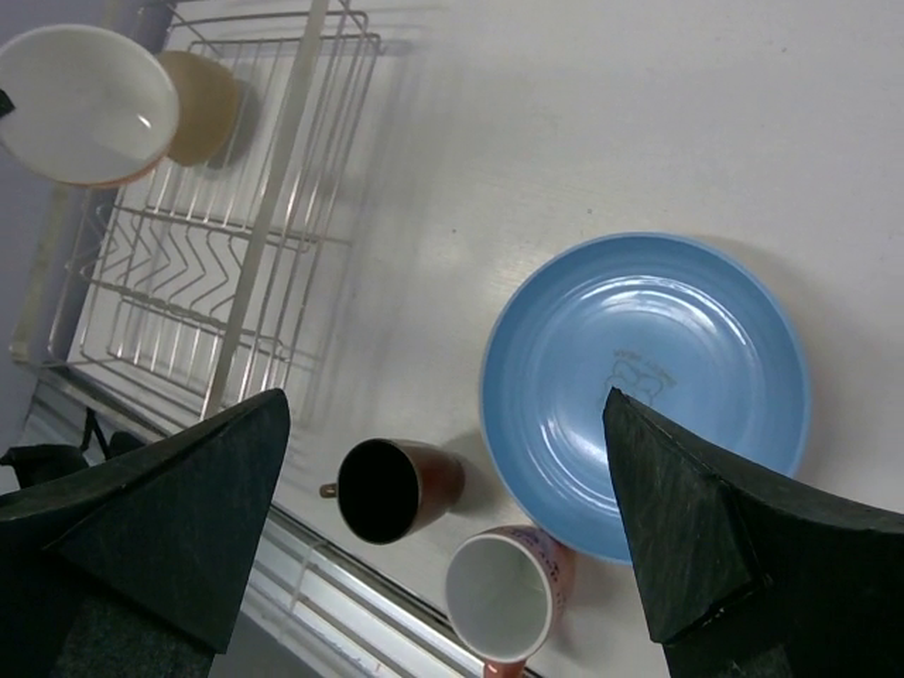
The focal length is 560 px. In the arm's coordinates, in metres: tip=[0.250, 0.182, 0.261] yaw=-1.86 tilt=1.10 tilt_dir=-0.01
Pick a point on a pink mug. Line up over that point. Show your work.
Pink mug: at (510, 575)
Where the gripper would land: (640, 417)
Offset right in the picture ≈ -0.073 m
Offset up in the picture ≈ -0.099 m
Picture right, in the arm's axes = (cos(yaw), sin(yaw)) = (cos(-1.86), sin(-1.86)) = (-0.285, -0.958)
Picture up, in the arm's axes = (-sin(yaw), cos(yaw)) = (0.958, -0.285)
Move = offset right · picture right + offset up · picture up = -0.073 · (-0.285, -0.958) + (-0.099) · (0.958, -0.285) = (-0.074, 0.098) m
Goal = tip + move = (0.250, 0.182) + (-0.074, 0.098) = (0.176, 0.280) m
Distance to move = √((-0.074)² + 0.098²) = 0.123 m
Lined up before the move (within 0.02 m)? 0.123 ≥ 0.02, so no
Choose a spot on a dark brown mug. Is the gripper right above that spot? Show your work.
Dark brown mug: at (393, 486)
Where the gripper would land: (640, 417)
Offset right in the picture ≈ -0.166 m
Offset up in the picture ≈ -0.049 m
Picture right, in the arm's axes = (cos(yaw), sin(yaw)) = (cos(-1.86), sin(-1.86)) = (-0.285, -0.958)
Picture up, in the arm's axes = (-sin(yaw), cos(yaw)) = (0.958, -0.285)
Move = offset right · picture right + offset up · picture up = -0.166 · (-0.285, -0.958) + (-0.049) · (0.958, -0.285) = (0.000, 0.173) m
Goal = tip + move = (0.250, 0.182) + (0.000, 0.173) = (0.250, 0.355) m
Distance to move = √(0.000² + 0.173²) = 0.173 m
Lined up (within 0.02 m)? 0.173 ≥ 0.02, so no
